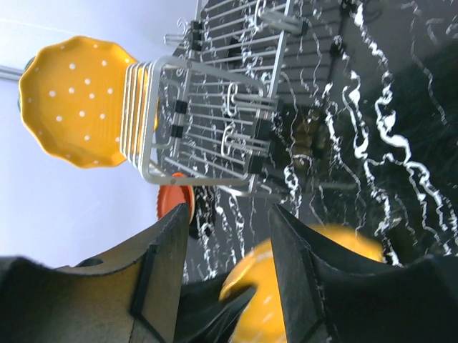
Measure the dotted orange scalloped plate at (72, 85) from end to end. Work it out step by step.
Real size ≈ 18.1 cm
Opposite edges: (67, 160), (82, 36)
Size in pixels = sqrt((82 - 67)^2 + (160 - 36)^2) = 125 px
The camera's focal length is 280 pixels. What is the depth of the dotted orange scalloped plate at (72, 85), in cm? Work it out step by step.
Distance = focal length * real size / size in pixels = 280 * 18.1 / 125 = 40.5 cm
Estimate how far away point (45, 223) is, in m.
0.767
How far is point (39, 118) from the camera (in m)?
0.394
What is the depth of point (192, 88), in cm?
75.6
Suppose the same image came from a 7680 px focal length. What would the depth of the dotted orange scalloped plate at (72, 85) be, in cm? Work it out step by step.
Distance = focal length * real size / size in pixels = 7680 * 18.1 / 125 = 1112.1 cm
